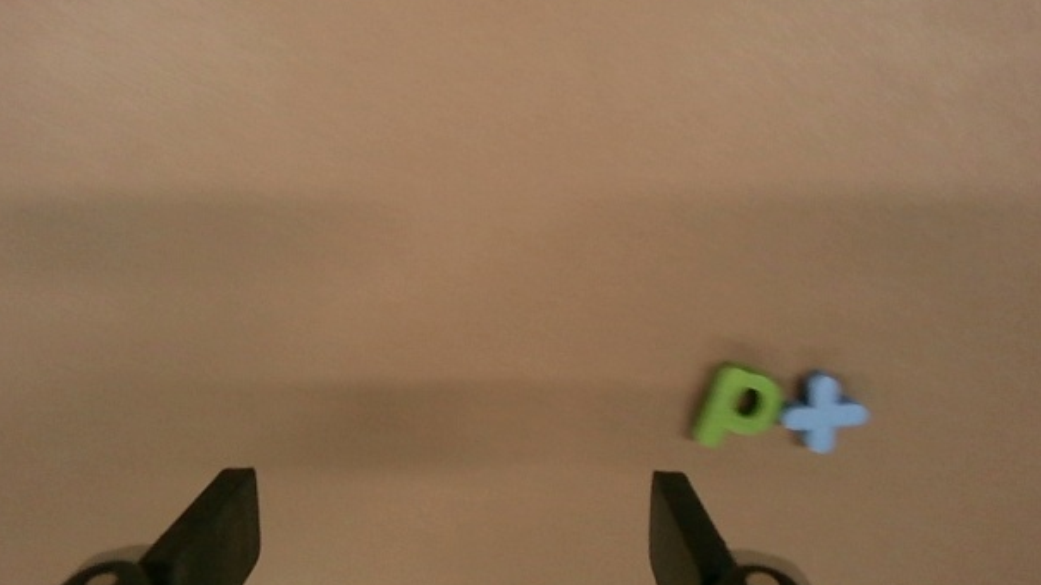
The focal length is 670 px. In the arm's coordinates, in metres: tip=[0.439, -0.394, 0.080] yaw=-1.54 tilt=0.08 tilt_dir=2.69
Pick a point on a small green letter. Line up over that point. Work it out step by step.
Small green letter: pixel (721, 417)
Where the gripper would land: (477, 383)
Offset right in the picture ≈ 0.091 m
Offset up in the picture ≈ -0.012 m
Picture right, in the arm's axes = (cos(yaw), sin(yaw)) = (cos(-1.54), sin(-1.54)) = (0.031, -1.000)
Picture up, in the arm's axes = (-sin(yaw), cos(yaw)) = (1.000, 0.031)
Move = offset right × picture right + offset up × picture up = 0.091 × (0.031, -1.000) + (-0.012) × (1.000, 0.031) = (-0.009, -0.091) m
Goal = tip + move = (0.439, -0.394) + (-0.009, -0.091) = (0.430, -0.485) m
Distance to move = √((-0.009)² + (-0.091)²) = 0.091 m
Lined up before the move (within 0.02 m)? 0.091 ≥ 0.02, so no
